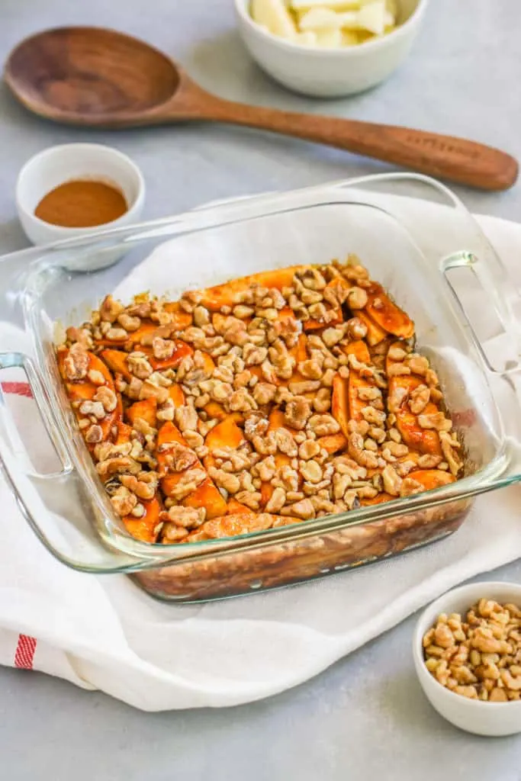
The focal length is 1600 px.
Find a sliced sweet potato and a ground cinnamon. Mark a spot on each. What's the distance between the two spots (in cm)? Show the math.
Sliced sweet potato: pixel (409, 417), depth ~ 81.1 cm
Ground cinnamon: pixel (82, 204), depth ~ 94.1 cm
Offset across the image ~ 21.9 cm
Depth offset = 94.1 - 81.1 = 13.0 cm
Distance = sqrt(offset across the image**2 + depth offset**2) = sqrt(21.9**2 + 13.0**2) = 25.5 cm
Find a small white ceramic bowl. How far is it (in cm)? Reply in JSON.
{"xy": [67, 171], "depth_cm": 94.6}
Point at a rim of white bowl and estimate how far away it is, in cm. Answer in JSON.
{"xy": [84, 146], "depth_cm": 93.6}
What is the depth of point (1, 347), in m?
0.809
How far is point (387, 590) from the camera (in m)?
0.799
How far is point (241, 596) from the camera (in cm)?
79.7
